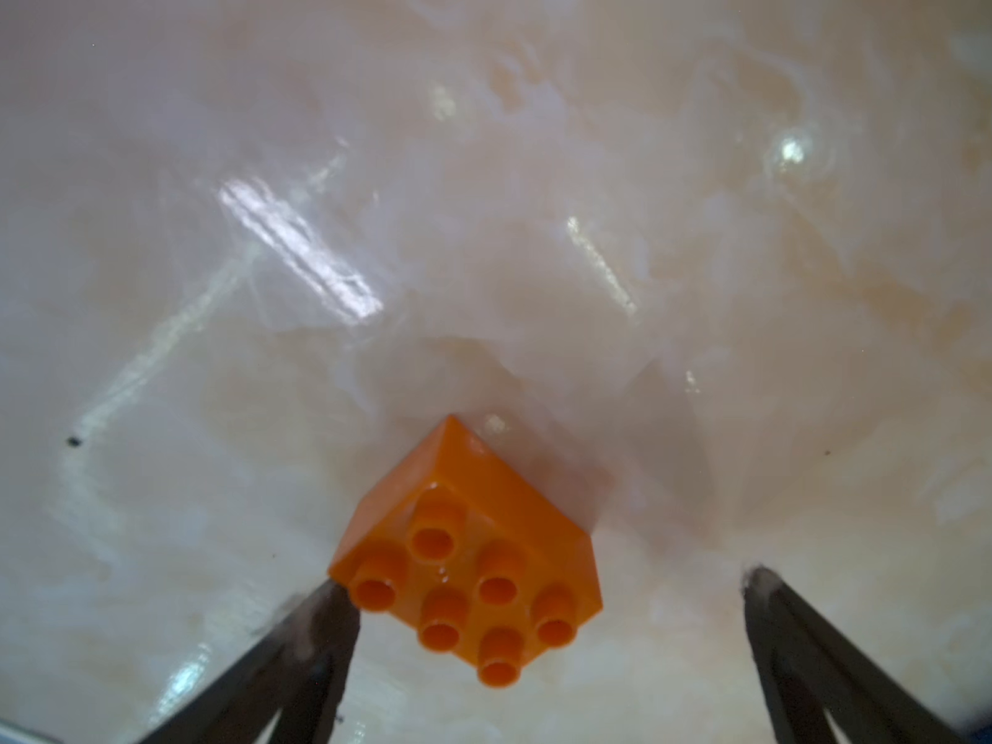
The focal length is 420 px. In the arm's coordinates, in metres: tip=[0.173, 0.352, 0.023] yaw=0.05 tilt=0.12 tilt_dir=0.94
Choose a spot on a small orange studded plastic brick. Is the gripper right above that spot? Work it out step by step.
Small orange studded plastic brick: at (472, 566)
Spot straight below the gripper: (547, 600)
Offset right in the picture ≈ -0.015 m
Offset up in the picture ≈ 0.018 m
Picture right, in the arm's axes = (cos(yaw), sin(yaw)) = (cos(0.05), sin(0.05)) = (0.999, 0.050)
Picture up, in the arm's axes = (-sin(yaw), cos(yaw)) = (-0.050, 0.999)
Move = offset right × picture right + offset up × picture up = -0.015 × (0.999, 0.050) + 0.018 × (-0.050, 0.999) = (-0.016, 0.017) m
Goal = tip + move = (0.173, 0.352) + (-0.016, 0.017) = (0.157, 0.369) m
Length of the move = √((-0.016)² + 0.017²) = 0.023 m
Lined up (within 0.02 m)? 0.023 ≥ 0.02, so no
